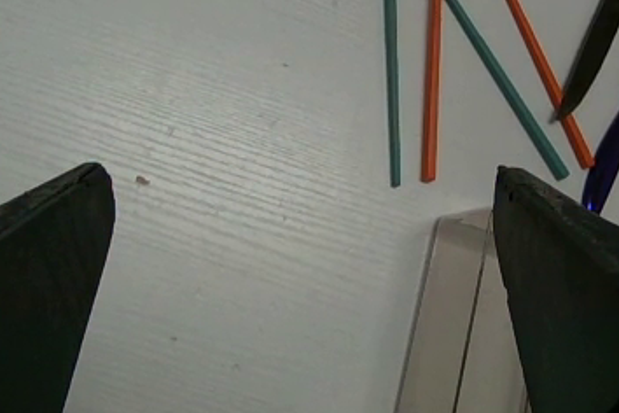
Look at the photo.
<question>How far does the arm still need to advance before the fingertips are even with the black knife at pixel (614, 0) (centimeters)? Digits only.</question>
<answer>27.7</answer>
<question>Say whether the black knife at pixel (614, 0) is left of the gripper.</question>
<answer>no</answer>
